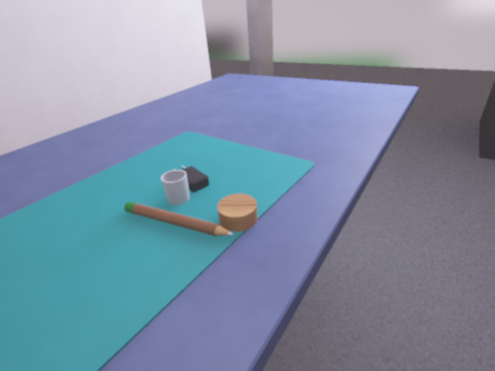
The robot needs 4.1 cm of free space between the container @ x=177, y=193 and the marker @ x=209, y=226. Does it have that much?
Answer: no
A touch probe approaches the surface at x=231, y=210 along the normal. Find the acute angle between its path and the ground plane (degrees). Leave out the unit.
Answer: 90
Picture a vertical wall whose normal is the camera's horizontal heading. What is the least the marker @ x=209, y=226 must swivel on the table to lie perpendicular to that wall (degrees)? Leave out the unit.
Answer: 63
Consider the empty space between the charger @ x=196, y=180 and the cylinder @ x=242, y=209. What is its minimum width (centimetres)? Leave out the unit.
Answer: 6.1
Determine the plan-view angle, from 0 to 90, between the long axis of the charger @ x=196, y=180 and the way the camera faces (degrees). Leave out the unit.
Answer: 38
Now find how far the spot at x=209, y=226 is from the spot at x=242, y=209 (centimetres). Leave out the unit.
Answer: 4.0
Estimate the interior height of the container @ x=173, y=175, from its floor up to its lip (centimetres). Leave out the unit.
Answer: 2.6
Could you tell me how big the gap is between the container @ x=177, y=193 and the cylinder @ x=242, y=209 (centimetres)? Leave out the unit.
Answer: 5.5
